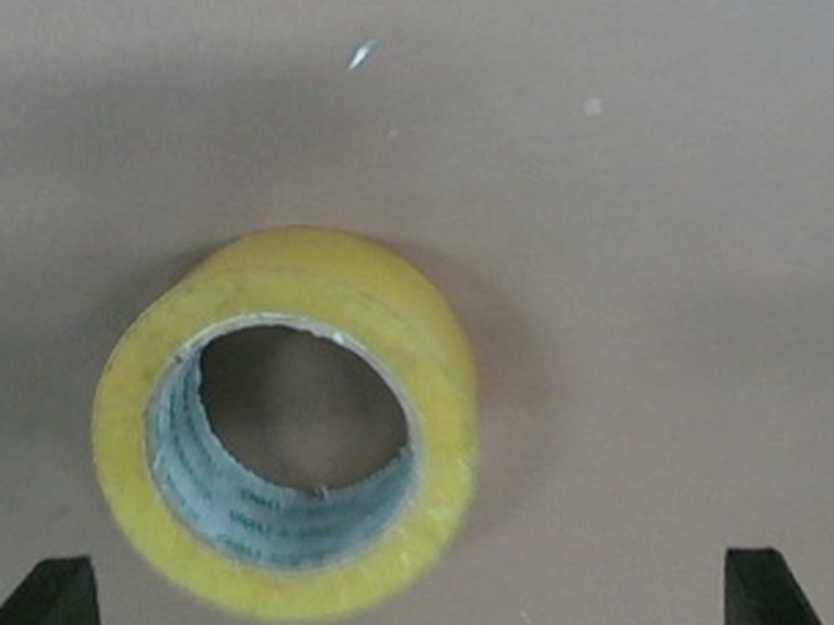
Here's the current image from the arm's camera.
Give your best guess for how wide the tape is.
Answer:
0.104 m.
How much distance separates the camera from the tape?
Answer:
0.312 m.
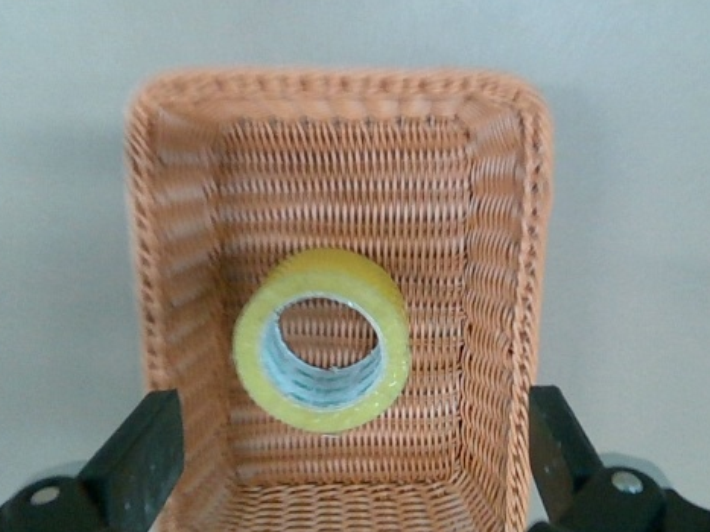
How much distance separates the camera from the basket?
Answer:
0.389 m.
